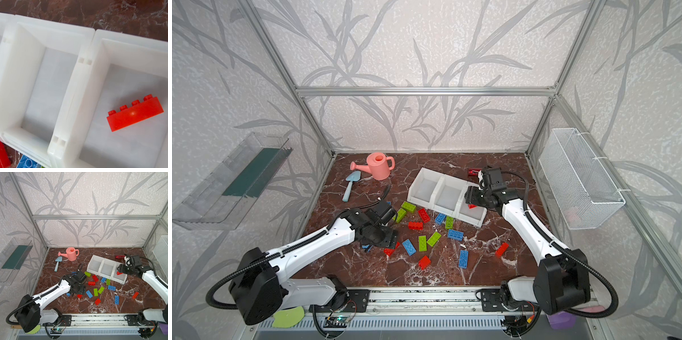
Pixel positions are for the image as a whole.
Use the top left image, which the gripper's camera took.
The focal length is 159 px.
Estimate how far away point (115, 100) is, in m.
0.233
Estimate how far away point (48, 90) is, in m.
0.278
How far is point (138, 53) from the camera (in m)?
0.170
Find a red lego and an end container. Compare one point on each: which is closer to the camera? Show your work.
Red lego: at (134, 112), depth ≈ 19.3 cm
End container: at (157, 45), depth ≈ 15.1 cm
Compare the depths: 15.1 < 19.3
Closer: end container
